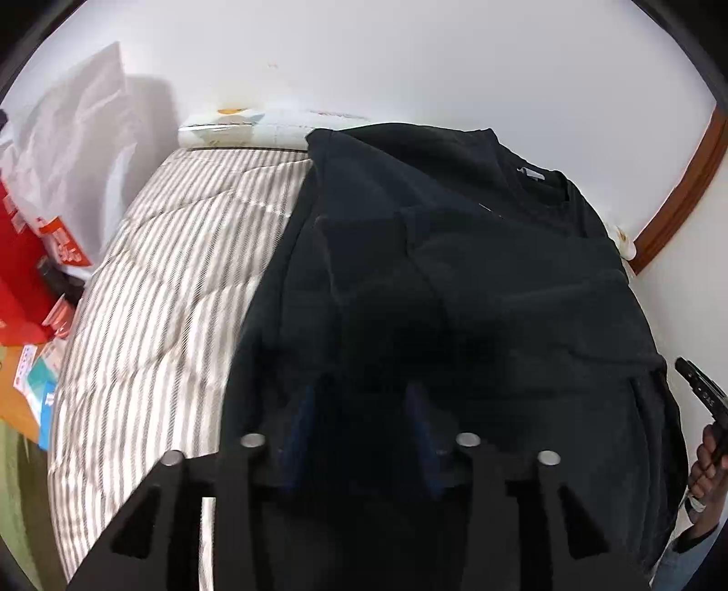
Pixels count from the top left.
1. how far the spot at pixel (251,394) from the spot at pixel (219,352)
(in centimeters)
3.9 cm.
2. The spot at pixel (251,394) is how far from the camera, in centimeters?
12.2 cm.
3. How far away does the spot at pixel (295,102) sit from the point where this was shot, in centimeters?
25.3 cm.
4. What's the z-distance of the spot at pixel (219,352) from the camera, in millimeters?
144 mm.
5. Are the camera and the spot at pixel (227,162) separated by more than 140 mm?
Yes.
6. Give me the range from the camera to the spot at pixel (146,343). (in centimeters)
13.4 cm.
